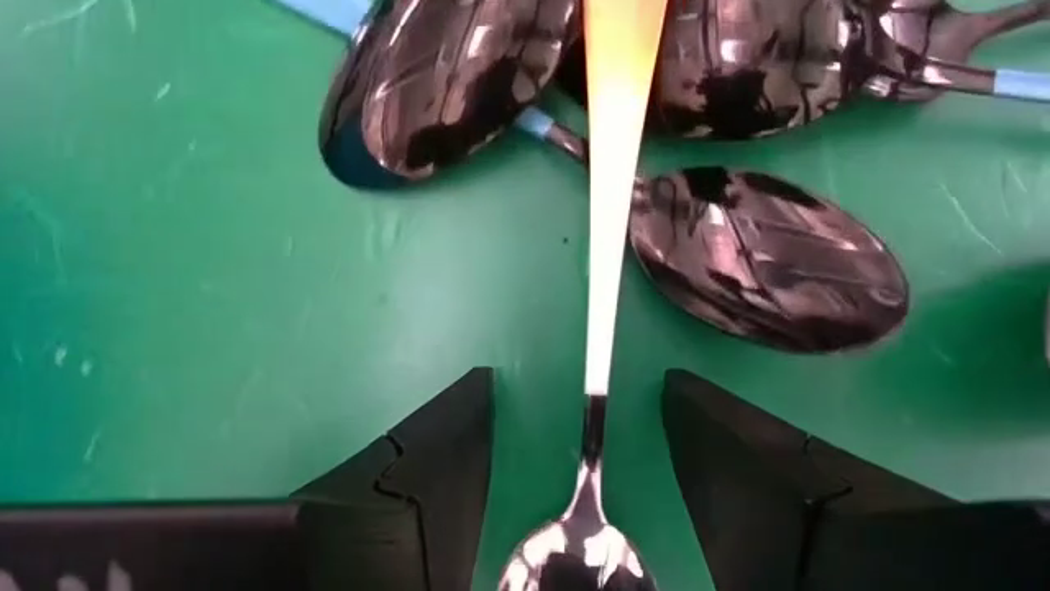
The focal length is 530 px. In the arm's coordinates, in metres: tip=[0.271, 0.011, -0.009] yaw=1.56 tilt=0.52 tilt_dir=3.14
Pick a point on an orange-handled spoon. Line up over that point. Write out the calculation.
Orange-handled spoon: at (606, 247)
Where the gripper would land: (579, 393)
Error right in the picture ≈ 0.005 m
Error up in the picture ≈ 0.029 m
Picture right, in the arm's axes = (cos(yaw), sin(yaw)) = (cos(1.56), sin(1.56)) = (0.011, 1.000)
Picture up, in the arm's axes = (-sin(yaw), cos(yaw)) = (-1.000, 0.011)
Move = error right × picture right + error up × picture up = 0.005 × (0.011, 1.000) + 0.029 × (-1.000, 0.011) = (-0.029, 0.005) m
New position = tip + move = (0.271, 0.011) + (-0.029, 0.005) = (0.242, 0.016) m
Distance to move = √((-0.029)² + 0.005²) = 0.029 m
Already lined up (within 0.02 m)? 0.029 ≥ 0.02, so no
